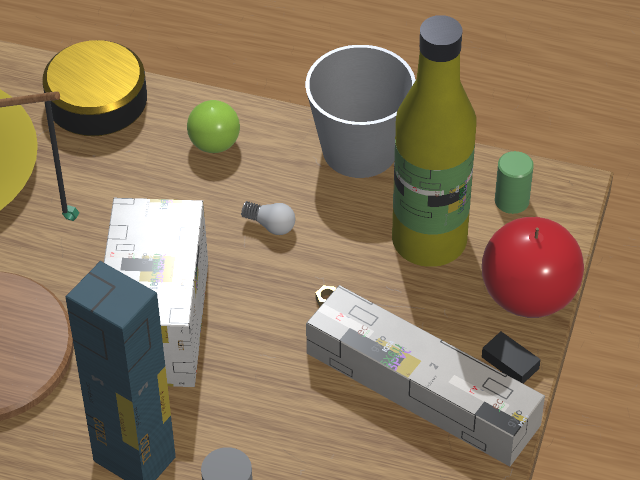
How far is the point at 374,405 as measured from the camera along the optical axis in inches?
59.05

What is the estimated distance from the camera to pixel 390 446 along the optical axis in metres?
1.48

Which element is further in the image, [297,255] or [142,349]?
[297,255]

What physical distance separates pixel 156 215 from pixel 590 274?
1.12 m

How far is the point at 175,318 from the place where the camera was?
4.776 feet

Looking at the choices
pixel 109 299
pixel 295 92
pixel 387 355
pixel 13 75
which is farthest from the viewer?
pixel 295 92

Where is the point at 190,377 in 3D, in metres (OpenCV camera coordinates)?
(-0.097, 0.103, 1.501)

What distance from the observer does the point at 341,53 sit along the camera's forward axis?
5.338 ft

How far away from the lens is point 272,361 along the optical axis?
1526 millimetres

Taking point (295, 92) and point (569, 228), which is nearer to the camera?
point (569, 228)

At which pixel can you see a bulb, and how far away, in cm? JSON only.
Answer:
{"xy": [270, 216], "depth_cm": 158.7}

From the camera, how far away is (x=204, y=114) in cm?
163.0

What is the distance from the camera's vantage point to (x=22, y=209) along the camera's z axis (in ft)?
5.33

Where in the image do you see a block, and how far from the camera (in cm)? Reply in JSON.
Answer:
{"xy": [510, 357], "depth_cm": 151.2}

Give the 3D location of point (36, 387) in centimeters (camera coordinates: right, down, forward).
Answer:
(-21.1, 11.0, 149.5)

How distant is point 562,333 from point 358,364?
6.50 inches

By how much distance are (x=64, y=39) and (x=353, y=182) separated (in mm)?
1255

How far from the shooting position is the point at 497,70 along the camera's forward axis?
108.95 inches

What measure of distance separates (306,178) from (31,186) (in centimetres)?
22.4
